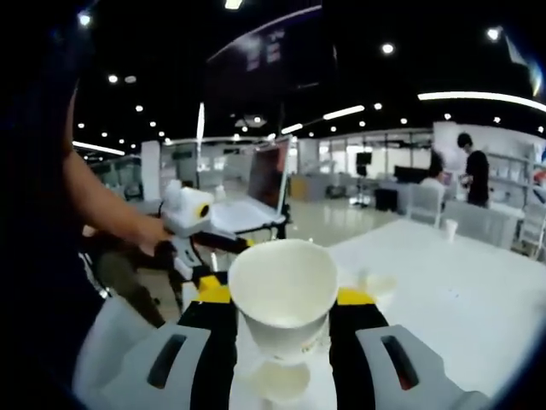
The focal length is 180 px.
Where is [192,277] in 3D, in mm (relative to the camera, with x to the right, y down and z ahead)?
(-122, 95, 212)

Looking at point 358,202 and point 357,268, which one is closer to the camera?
point 357,268

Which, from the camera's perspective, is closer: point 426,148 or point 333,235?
point 333,235

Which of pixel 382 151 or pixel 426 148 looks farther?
pixel 382 151

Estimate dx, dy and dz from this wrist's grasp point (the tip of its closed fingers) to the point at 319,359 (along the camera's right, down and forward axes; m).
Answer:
(0.053, 0.205, 0.097)

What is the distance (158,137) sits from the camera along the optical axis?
490.0cm

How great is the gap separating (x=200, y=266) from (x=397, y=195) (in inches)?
172.03

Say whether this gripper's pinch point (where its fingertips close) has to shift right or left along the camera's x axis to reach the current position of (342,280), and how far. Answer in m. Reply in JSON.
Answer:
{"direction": "right", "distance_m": 0.113}

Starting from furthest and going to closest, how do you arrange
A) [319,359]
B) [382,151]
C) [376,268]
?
[382,151] > [376,268] > [319,359]

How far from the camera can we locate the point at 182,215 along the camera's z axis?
24.3 cm

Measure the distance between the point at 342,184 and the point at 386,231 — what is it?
186.54 inches

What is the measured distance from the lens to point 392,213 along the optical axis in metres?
3.766

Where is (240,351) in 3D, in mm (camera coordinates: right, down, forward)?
(-75, 259, 243)

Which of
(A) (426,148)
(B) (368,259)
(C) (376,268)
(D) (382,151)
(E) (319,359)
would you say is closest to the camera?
(E) (319,359)

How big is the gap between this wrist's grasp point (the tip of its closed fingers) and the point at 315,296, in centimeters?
4.6

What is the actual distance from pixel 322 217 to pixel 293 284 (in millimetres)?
3904

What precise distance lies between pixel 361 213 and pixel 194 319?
4.366m

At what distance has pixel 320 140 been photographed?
5.324m

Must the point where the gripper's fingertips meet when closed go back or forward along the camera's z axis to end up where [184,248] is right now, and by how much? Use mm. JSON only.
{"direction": "forward", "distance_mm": 109}

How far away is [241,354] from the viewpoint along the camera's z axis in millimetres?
238

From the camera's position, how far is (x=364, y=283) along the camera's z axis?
31.8 cm

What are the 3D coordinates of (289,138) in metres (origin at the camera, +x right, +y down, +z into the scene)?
(0.022, -0.197, 0.494)

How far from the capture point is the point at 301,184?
5.288 m

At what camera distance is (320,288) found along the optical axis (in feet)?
0.284

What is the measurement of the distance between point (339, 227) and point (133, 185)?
245.49 inches

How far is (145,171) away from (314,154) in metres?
5.716

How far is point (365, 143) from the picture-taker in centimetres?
498.9
